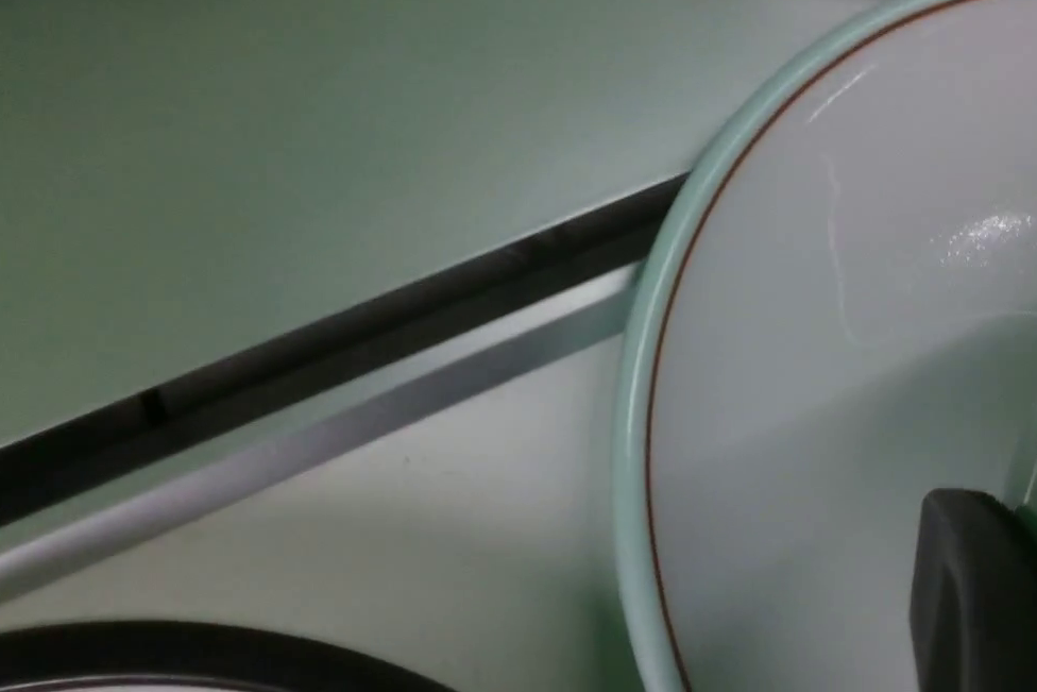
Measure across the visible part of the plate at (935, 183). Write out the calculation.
True size ≈ 7.3 cm
Opposite edges: (701, 159), (1034, 400)
Size in pixels = √((1034 - 701)² + (400 - 159)²) = 411 px
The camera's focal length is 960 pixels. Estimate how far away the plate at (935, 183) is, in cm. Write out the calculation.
Distance from the camera = focal length × true size / size in pixels = 960 × 7.3 / 411 = 17.1 cm
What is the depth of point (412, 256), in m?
0.157
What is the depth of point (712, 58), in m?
0.174
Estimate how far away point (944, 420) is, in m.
0.165
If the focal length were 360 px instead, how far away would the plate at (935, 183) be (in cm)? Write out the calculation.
Distance from the camera = focal length × true size / size in pixels = 360 × 7.3 / 411 = 6.4 cm
